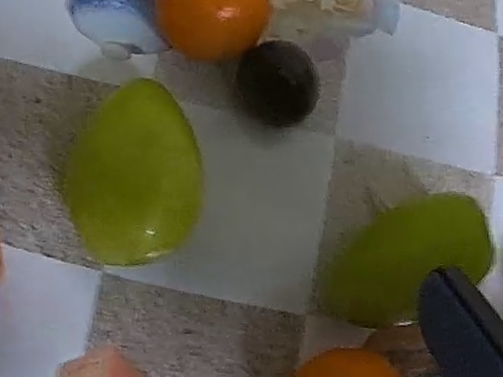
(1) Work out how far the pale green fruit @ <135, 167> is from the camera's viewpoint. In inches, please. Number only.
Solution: 5.8
